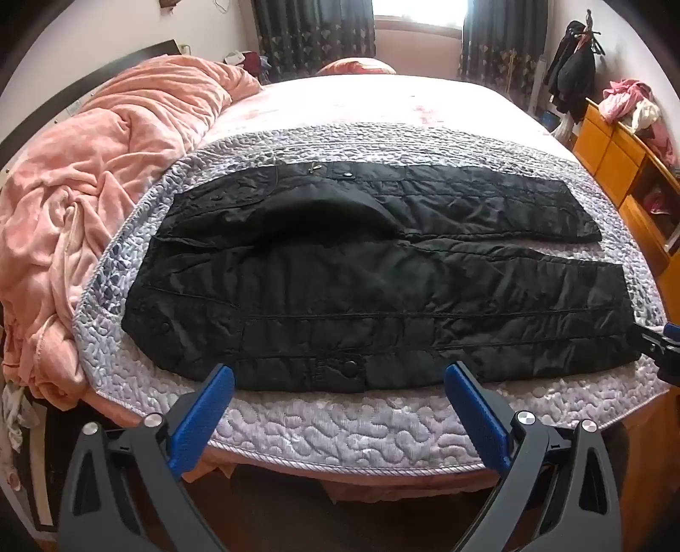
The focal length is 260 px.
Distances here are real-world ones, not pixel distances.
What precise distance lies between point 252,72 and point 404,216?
2.15m

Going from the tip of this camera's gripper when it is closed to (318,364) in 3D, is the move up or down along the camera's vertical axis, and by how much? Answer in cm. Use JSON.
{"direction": "down", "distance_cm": 5.2}

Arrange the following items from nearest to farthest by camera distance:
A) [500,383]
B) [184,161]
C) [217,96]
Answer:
[500,383]
[184,161]
[217,96]

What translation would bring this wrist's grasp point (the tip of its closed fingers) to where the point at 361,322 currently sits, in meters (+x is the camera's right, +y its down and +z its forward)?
(0.027, 0.005, 0.181)

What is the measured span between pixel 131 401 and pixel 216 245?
0.29 metres

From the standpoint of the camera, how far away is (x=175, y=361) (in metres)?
0.30

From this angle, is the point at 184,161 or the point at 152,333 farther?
the point at 184,161

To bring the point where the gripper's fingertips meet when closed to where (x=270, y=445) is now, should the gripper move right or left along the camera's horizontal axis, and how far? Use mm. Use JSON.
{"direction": "left", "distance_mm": 79}

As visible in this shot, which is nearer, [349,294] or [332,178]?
[349,294]

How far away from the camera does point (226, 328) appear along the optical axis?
1.043ft

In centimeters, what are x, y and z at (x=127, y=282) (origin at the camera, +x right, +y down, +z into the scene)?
(-41.6, -1.3, 38.8)

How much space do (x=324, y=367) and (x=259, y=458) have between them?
138 mm

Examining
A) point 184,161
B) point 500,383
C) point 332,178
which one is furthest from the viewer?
point 184,161

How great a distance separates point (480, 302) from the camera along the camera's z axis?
31.0cm

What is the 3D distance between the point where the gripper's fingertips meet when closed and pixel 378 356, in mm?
175

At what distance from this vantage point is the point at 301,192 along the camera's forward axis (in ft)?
1.23

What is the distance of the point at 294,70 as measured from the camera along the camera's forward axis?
2105 millimetres

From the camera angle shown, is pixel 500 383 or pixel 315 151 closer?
pixel 500 383

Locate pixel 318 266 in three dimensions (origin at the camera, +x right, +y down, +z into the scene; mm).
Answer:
(-27, -31, 350)

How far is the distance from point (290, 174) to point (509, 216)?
1.344 ft

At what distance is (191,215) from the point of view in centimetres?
40.6

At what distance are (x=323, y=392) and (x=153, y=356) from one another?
0.835 feet

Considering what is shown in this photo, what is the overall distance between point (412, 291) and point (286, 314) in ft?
0.53

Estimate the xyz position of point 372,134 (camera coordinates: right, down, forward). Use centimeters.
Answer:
(8.7, -39.8, 58.5)

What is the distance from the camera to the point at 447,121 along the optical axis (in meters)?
0.65

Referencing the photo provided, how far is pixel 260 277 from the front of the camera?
0.35 meters

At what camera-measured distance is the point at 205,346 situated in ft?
1.01
